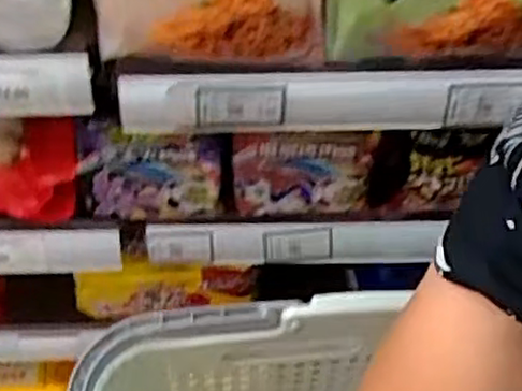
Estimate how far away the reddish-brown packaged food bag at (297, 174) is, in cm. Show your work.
Edges: (231, 167), (372, 164)
Real size ≈ 11.9 cm
Apparent size = √((372 - 231)² + (167 - 164)²) = 141 px
Focal length ≈ 770 px
Distance = focal length · real size / apparent size = 770 · 11.9 / 141 = 65.0 cm
